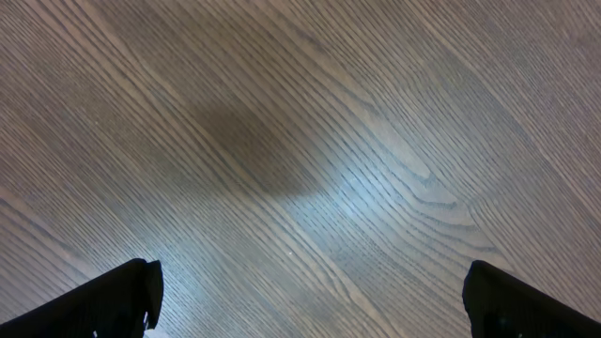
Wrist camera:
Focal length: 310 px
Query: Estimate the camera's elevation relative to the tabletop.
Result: about 10.7 inches
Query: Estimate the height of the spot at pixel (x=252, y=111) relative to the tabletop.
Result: about 0.0 inches
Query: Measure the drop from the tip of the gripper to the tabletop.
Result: about 7.1 inches
